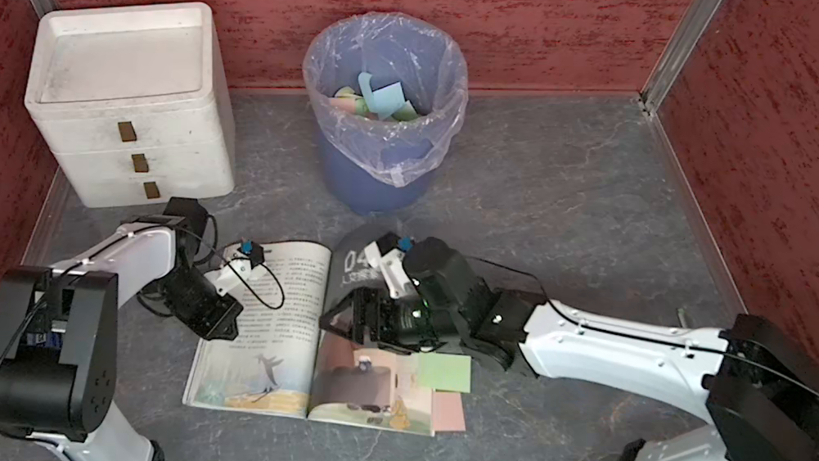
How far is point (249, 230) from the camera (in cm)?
102.9
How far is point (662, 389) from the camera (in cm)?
49.9
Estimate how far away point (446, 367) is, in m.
0.865
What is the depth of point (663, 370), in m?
0.487
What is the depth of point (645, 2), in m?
1.105
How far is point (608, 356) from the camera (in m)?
0.529
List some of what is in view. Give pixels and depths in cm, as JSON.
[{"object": "clear plastic bin liner", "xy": [416, 59], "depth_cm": 99.2}, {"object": "white three-drawer cabinet", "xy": [135, 101], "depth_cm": 87.6}]
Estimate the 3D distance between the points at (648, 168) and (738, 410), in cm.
77.7
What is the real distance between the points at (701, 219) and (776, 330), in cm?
71.8
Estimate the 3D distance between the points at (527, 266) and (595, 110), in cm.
40.8
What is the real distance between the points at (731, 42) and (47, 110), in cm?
113.4
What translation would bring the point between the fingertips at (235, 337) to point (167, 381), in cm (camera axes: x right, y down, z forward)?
-9.3, 5.4, -3.4
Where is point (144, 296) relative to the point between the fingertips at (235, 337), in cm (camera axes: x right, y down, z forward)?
-8.8, -10.0, -14.8
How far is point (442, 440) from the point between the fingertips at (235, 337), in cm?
33.1
